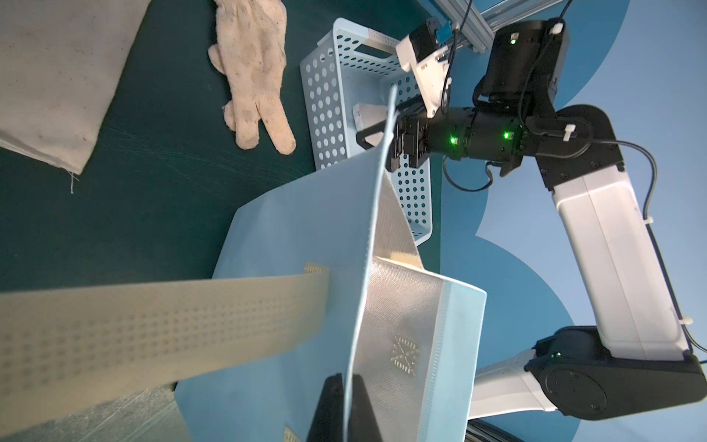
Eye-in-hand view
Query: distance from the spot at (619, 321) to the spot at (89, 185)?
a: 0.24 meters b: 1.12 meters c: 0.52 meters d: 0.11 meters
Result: c: 0.52 meters
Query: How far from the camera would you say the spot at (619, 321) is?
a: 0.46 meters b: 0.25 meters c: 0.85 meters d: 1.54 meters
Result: b: 0.25 meters
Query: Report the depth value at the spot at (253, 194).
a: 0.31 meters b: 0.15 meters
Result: a: 0.31 meters
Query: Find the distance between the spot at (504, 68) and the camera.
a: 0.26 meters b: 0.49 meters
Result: a: 0.26 meters
